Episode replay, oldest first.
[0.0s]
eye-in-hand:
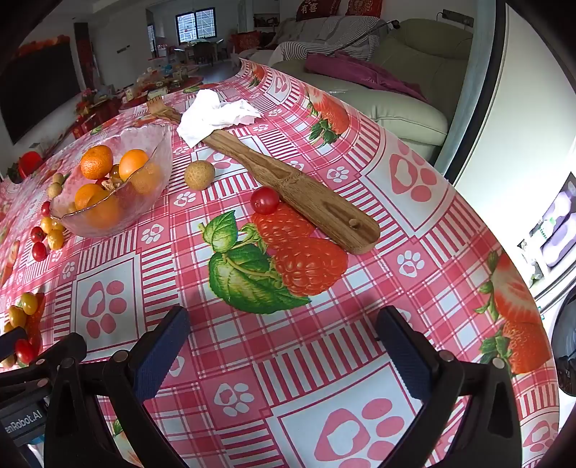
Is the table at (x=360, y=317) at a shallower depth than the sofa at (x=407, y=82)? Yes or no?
Yes.

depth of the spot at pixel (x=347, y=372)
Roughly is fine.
4 inches.

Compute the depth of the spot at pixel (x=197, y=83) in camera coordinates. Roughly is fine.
51 inches.

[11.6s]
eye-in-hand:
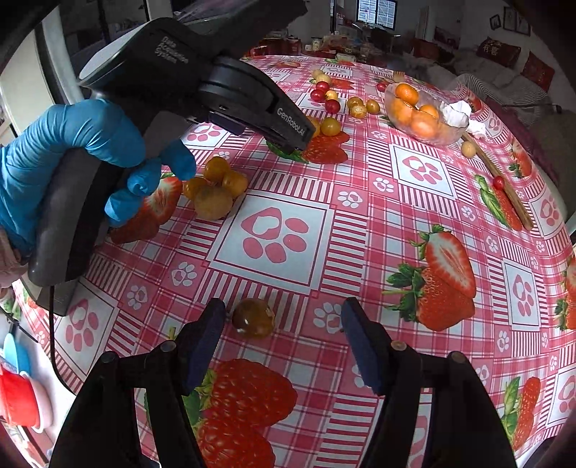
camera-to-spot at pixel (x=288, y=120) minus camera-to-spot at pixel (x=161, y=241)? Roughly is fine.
-2 inches.

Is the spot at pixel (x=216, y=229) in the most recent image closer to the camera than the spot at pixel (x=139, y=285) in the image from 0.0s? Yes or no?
No.

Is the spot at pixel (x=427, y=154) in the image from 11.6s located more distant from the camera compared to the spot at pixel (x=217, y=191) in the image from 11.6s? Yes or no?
Yes.

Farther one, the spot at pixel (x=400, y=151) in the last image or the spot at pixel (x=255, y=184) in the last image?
The spot at pixel (x=400, y=151) in the last image.

